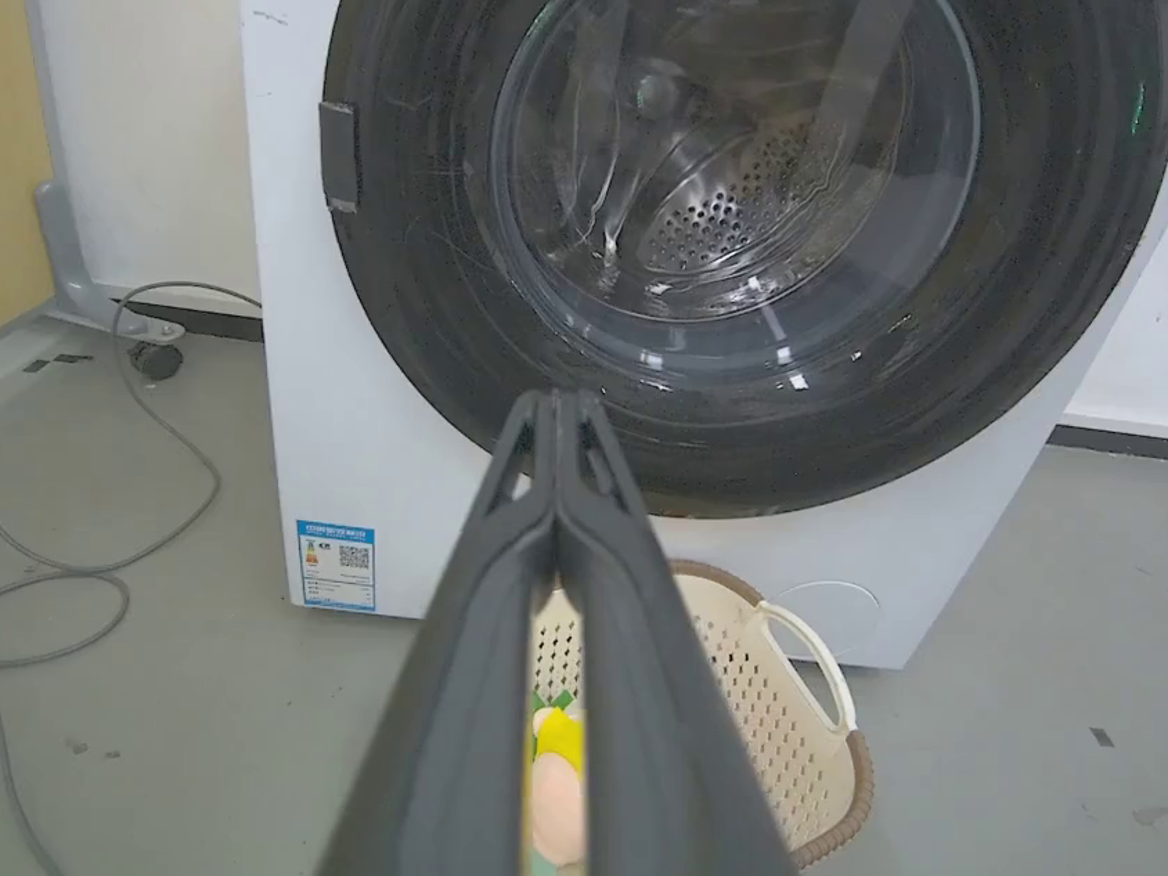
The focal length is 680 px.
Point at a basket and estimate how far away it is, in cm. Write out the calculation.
Location: (807, 745)
Opposite edges: (738, 579), (848, 839)
Span in the image = √((848 - 738)² + (839 - 579)²) = 282 px
Actual span ≈ 21.0 cm
Depth = focal length · actual span / span in the image = 680 · 21.0 / 282 = 50.6 cm
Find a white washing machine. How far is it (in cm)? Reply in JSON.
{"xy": [746, 150], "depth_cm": 48.1}
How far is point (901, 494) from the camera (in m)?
0.564
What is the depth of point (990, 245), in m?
0.445
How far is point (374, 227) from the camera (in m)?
0.423
